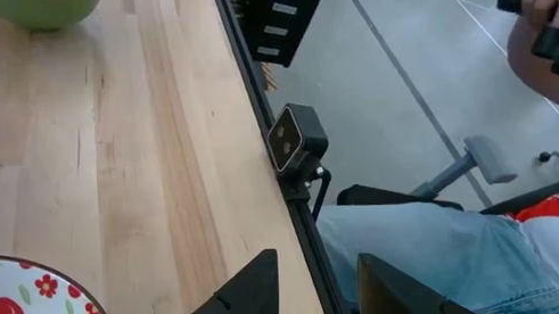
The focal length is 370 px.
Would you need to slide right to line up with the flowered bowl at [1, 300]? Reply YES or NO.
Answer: NO
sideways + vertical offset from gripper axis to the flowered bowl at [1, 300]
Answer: 14.1 centimetres to the left, then 4.3 centimetres down
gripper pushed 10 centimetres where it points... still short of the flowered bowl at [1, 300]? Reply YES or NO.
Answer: NO
